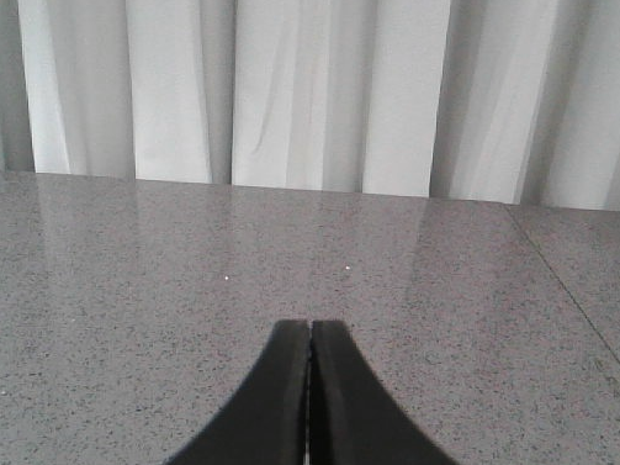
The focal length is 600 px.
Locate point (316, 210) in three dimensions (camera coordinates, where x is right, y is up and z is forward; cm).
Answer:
(0.8, 2.9, 78.3)

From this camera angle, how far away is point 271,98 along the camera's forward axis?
77.1 centimetres

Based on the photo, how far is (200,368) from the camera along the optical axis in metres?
0.500

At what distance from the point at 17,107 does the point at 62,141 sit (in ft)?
0.263

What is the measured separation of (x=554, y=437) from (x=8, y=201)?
65.7 centimetres

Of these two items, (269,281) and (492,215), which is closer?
(269,281)

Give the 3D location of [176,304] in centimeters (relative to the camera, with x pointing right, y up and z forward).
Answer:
(-12.7, -6.8, 57.7)

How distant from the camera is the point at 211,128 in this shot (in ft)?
2.693

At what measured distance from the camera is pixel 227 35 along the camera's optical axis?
2.522 ft

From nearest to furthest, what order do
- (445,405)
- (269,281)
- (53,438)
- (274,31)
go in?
1. (53,438)
2. (445,405)
3. (269,281)
4. (274,31)

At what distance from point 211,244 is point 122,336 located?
0.177 metres

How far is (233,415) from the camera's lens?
0.080 meters

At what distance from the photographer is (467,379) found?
1.656ft

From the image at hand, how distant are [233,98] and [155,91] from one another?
101mm

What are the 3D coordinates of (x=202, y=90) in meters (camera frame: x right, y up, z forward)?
(-0.141, 0.186, 0.791)

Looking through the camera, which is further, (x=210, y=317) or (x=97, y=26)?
(x=97, y=26)

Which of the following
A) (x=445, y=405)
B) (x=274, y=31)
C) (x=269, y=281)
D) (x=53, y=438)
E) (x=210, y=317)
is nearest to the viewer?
(x=53, y=438)

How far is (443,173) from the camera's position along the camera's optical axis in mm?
838

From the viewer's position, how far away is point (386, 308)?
1.931 feet

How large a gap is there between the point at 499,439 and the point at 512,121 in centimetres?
45.2

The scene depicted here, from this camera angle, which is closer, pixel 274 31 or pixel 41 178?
pixel 274 31

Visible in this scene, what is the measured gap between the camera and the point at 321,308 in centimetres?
58.3

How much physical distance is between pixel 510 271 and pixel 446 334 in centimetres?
15.3
